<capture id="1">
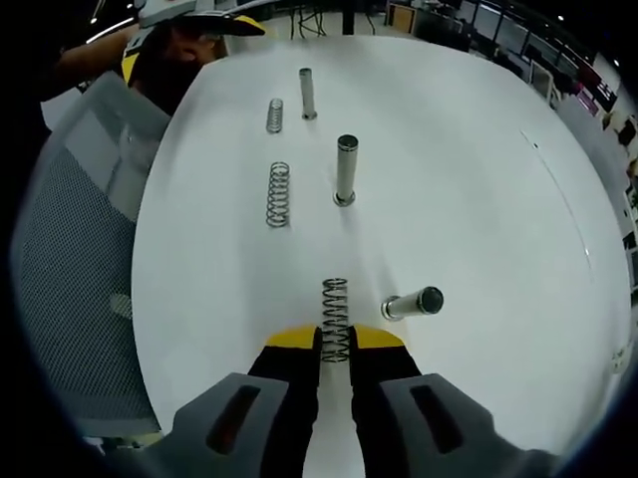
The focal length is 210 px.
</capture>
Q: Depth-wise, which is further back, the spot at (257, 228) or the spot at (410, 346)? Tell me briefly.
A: My answer is the spot at (257, 228).
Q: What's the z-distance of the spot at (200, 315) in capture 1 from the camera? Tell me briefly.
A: The depth is 12.5 cm.
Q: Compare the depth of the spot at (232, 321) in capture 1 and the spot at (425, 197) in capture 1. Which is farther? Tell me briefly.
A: The spot at (425, 197) in capture 1.
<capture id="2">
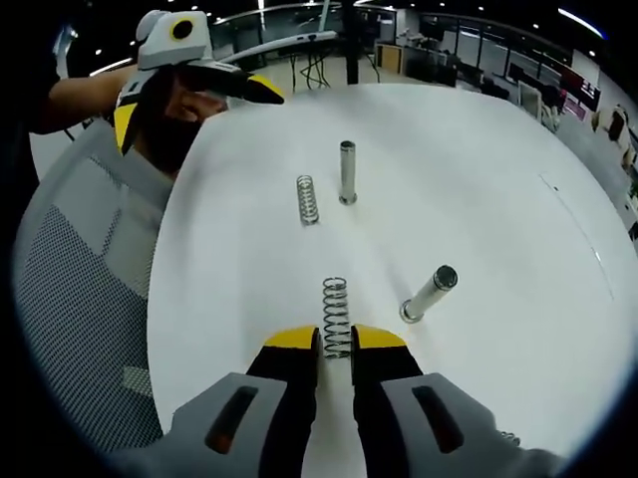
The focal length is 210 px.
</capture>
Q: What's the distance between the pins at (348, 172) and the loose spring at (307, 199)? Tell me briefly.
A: Approximately 4.7 cm.
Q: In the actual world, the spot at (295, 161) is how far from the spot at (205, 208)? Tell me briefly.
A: roughly 11.6 cm
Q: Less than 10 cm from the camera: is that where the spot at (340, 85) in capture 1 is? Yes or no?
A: no
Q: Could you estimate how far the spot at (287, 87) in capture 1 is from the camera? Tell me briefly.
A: Close to 23.8 cm.
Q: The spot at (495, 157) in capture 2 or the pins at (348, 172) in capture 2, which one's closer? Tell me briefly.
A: The pins at (348, 172) in capture 2 is nearer.
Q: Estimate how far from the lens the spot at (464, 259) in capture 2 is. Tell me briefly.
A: About 14.5 cm from the camera.
